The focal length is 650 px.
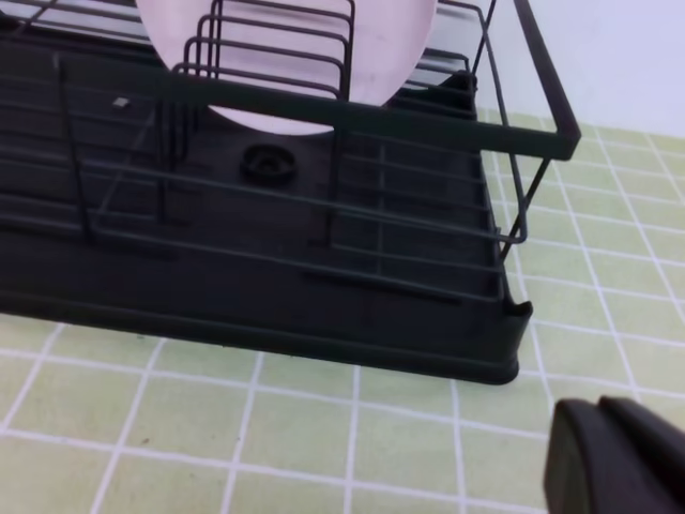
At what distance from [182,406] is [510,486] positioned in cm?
15.7

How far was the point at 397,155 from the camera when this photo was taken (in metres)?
0.49

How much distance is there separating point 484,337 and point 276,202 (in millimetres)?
158

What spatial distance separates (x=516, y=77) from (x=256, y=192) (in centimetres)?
36.1

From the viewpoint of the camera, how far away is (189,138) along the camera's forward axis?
458 millimetres

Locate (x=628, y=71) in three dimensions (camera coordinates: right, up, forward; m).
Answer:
(0.261, 0.180, 0.576)

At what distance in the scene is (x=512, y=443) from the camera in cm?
32.3

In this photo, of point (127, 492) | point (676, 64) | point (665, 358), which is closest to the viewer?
point (127, 492)

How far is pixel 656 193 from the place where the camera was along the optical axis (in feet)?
1.74

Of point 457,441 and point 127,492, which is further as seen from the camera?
point 457,441

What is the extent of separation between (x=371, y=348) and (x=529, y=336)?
0.10m

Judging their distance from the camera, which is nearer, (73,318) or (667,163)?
(73,318)

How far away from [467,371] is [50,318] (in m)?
0.22

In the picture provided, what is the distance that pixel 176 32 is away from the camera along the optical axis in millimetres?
458

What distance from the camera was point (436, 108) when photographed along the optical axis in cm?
52.8

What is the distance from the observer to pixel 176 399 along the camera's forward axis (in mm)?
309

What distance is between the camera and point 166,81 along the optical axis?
27.6cm

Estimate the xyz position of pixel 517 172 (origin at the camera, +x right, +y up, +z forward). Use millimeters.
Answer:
(104, 58, 365)

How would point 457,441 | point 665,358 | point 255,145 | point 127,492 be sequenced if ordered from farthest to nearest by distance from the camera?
point 255,145, point 665,358, point 457,441, point 127,492

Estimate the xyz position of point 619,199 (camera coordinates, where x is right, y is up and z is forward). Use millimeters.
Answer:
(226, 60, 514)

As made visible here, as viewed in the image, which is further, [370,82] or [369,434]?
[370,82]

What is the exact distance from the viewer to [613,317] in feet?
1.34

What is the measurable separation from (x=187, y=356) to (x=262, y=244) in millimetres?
89
